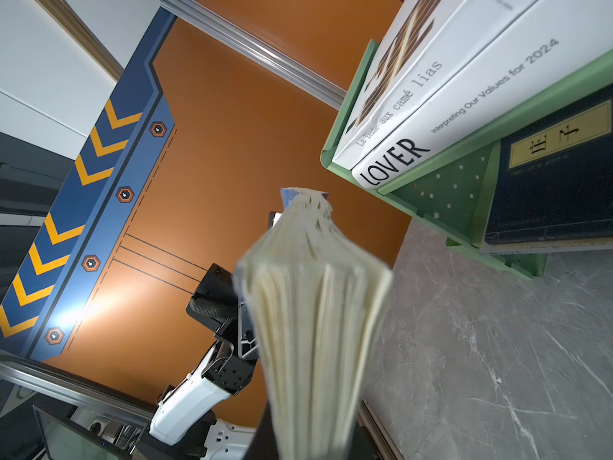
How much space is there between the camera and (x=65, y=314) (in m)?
0.704

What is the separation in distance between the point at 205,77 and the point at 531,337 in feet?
3.046

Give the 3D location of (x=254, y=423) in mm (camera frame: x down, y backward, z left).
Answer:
(45, -66, 13)

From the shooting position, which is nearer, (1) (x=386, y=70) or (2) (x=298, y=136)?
(1) (x=386, y=70)

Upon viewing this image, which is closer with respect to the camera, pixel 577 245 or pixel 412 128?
pixel 412 128

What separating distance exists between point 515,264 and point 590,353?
0.379 ft

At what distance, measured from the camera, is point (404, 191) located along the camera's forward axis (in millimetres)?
348

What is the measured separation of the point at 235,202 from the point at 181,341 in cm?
40.4

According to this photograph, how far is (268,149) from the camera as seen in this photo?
789mm

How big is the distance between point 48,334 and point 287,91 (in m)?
0.923

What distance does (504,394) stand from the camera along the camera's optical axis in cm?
35.7

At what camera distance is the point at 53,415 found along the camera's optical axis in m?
0.561

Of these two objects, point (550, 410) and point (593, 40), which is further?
point (550, 410)

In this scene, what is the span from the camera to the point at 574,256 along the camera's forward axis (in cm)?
34.4

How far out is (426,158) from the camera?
8.90 inches

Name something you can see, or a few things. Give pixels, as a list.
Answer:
- page block (313, 319)

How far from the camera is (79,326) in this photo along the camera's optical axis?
0.710 meters

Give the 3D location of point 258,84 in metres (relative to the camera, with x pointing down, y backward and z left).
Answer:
(-0.418, -0.788, 0.147)
